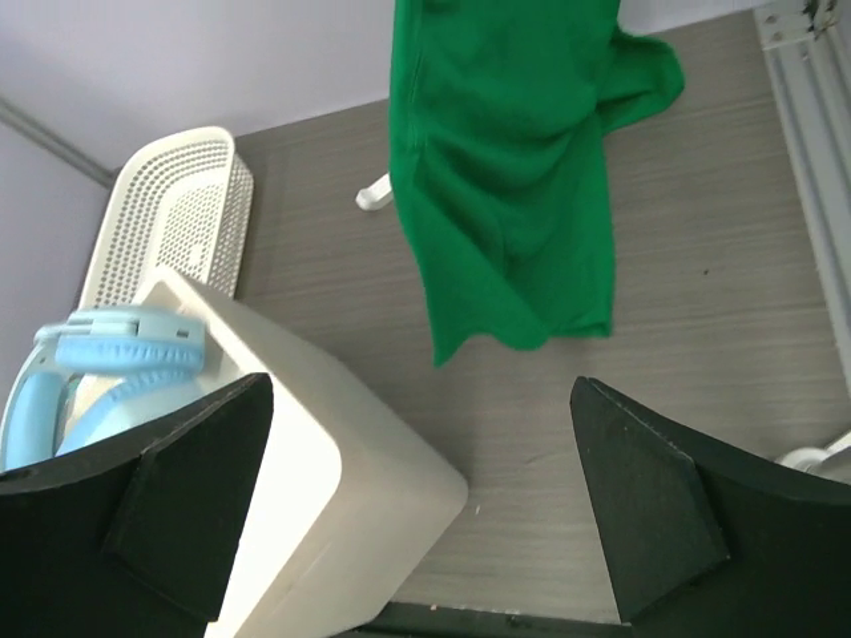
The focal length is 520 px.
Question: In the image, to move the cloth at (509, 89) to the light blue headphones at (149, 346), is the direction down or up?
Answer: down

Question: The cloth at (509, 89) right or left of gripper?
Answer: right

Question: To reach the cloth at (509, 89), does the light blue headphones at (149, 346) need to go left or right, judging by the image?
Answer: right

